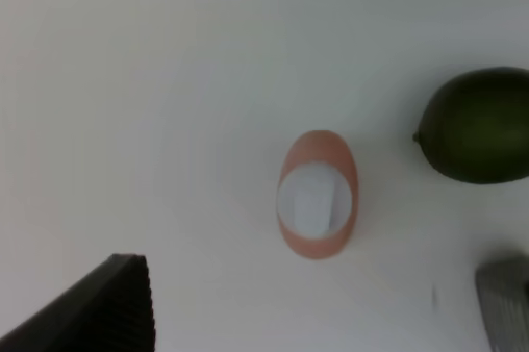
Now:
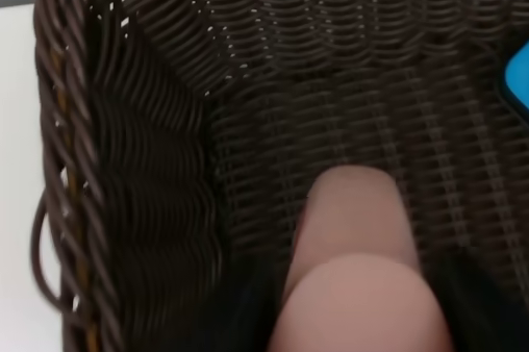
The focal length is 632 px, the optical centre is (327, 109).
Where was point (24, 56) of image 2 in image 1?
out of view
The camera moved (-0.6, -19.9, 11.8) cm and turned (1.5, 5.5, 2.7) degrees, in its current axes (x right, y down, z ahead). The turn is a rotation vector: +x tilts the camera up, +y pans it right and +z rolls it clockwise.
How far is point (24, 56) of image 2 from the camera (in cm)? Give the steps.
Same point in image 1: out of view, so can't triangulate
Depth ≈ 27.8 cm
